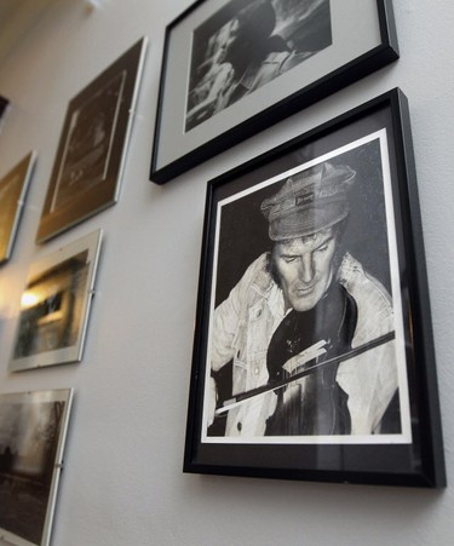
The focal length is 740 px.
Query: What distance separates the framed black and white photograph located at [319, 311] from the spot at [320, 49]? In m, please. Answer in JSON.
Result: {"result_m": 0.426}
Query: How far off is the framed black and white photograph located at [319, 311] from whoever took this picture? In m, please. Answer in JSON.
Result: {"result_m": 0.956}
Query: i need the depth for the spot at [294, 413]
In m, please. Answer in JSON.
Result: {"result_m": 0.931}
Query: Depth of the spot at [344, 122] from the viewer? In m, please. Answer in JSON.
Result: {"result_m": 1.023}
Query: Do you think the spot at [320, 49] or the spot at [384, 440] is closer to the camera? Answer in JSON.
Result: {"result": "spot at [384, 440]"}
Query: how far is the spot at [344, 122] from the spot at [384, 440] in real life
In m, please. Answer in JSON.
Result: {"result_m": 0.437}
